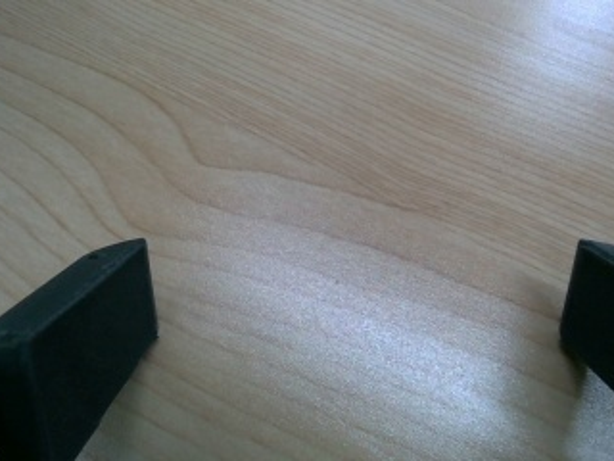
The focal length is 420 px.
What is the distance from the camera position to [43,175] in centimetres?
12.0

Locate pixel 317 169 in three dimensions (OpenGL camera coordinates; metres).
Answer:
(0.003, 0.017, -0.119)

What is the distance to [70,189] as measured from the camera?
0.118 m

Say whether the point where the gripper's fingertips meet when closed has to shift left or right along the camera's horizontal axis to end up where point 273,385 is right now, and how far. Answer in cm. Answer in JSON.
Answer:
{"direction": "left", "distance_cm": 2.0}

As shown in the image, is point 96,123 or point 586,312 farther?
point 96,123

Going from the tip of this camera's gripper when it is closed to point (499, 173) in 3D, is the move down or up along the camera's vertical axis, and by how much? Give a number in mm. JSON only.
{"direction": "up", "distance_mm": 23}

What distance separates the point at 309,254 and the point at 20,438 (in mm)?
68

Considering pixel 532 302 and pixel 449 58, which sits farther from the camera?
pixel 449 58

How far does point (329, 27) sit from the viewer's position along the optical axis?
14.3 centimetres

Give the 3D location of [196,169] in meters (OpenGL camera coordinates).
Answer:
(-0.031, 0.017, -0.120)

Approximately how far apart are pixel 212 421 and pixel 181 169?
0.067 m

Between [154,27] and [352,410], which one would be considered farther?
[154,27]

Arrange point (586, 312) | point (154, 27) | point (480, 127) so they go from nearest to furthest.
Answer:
point (586, 312) < point (480, 127) < point (154, 27)

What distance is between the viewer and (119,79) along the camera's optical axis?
136 mm

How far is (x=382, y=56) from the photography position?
0.137 metres

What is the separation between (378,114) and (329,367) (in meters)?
0.076

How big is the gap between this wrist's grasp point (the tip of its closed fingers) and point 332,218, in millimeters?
11

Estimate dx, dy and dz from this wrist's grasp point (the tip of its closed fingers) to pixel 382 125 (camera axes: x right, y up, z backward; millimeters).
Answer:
(11, 38, -13)

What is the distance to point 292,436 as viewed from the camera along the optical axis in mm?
90

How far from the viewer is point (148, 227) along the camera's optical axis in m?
0.112

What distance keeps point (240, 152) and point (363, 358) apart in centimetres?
6.6

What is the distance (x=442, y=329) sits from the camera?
99 millimetres

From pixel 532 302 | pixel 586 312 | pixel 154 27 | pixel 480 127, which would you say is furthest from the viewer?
pixel 154 27

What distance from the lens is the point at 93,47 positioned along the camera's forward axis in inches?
5.61

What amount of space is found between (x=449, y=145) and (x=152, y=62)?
9.9 cm

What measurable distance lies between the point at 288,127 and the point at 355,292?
54 mm

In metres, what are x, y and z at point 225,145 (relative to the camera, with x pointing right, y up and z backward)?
(-0.024, 0.025, -0.123)
